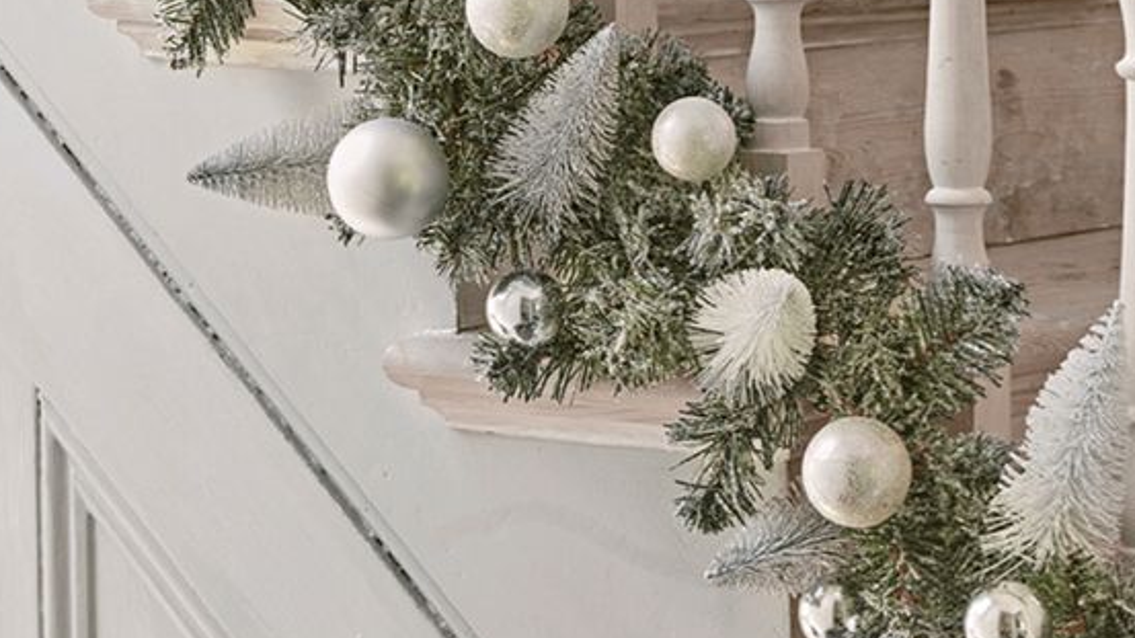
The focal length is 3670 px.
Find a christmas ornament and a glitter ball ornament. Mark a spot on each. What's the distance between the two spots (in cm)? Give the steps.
Christmas ornament: at (388, 179), depth ≈ 190.4 cm
Glitter ball ornament: at (856, 472), depth ≈ 179.7 cm
Offset in the image plane ≈ 27.2 cm
Depth offset = 190.4 − 179.7 = 10.7 cm
Straight-line distance = √(offset in the image plane² + depth offset²) = √(27.2² + 10.7²) = 29.2 cm
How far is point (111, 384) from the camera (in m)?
2.192
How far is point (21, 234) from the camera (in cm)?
223.0
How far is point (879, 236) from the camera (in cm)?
187.1
